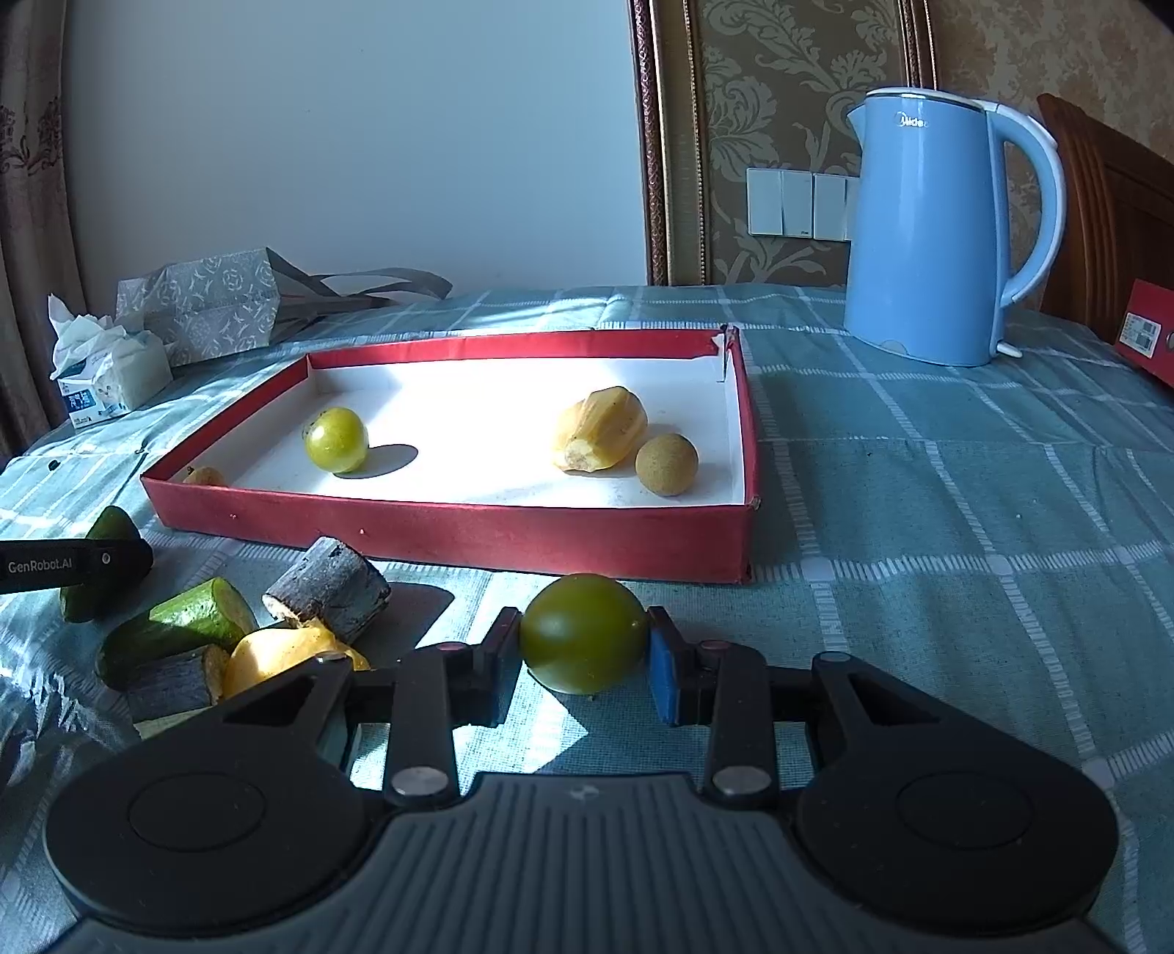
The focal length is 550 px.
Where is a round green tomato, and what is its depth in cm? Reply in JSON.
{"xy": [583, 632], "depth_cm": 12.2}
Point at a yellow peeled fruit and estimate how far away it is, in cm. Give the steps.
Pixel: (600, 430)
Edges: (551, 448), (646, 413)
Span in the image = sqrt((646 - 551)**2 + (448 - 413)**2) = 101 px
Physical span ~ 4.9 cm
Depth = focal length * physical span / span in the image = 550 * 4.9 / 101 = 26.7 cm
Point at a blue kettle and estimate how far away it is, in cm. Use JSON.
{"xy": [931, 234], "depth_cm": 34.0}
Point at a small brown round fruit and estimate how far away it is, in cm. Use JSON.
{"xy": [665, 463], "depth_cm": 23.0}
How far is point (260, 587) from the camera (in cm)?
21.2
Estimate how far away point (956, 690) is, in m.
0.140
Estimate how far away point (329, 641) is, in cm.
15.5
